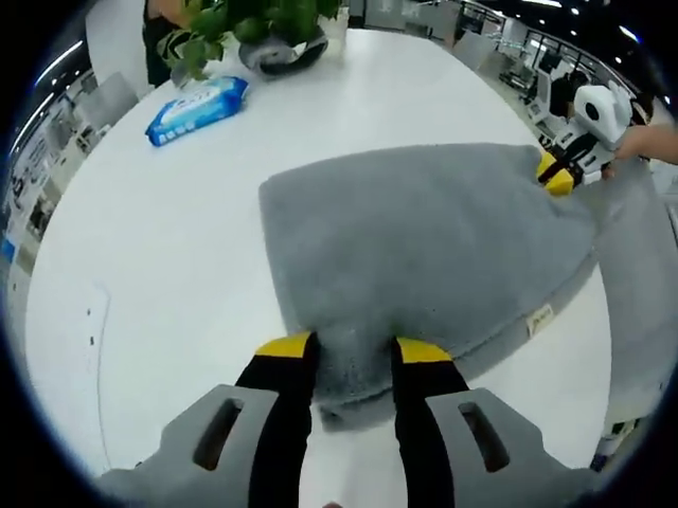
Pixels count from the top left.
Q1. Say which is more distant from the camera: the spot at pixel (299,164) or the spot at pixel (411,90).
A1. Looks like the spot at pixel (411,90).

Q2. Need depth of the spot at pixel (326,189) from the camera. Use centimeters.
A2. Around 16.8 cm.

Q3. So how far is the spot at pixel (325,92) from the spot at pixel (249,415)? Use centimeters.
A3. Somewhere around 37.9 cm.

